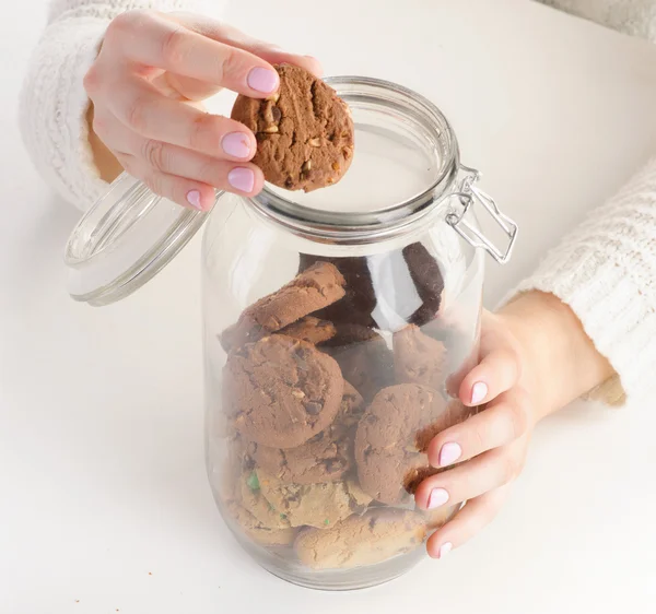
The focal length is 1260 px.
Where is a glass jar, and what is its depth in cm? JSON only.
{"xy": [324, 335], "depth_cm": 53.8}
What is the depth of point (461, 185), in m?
0.542
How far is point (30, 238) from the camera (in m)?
0.742
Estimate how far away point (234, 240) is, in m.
0.573
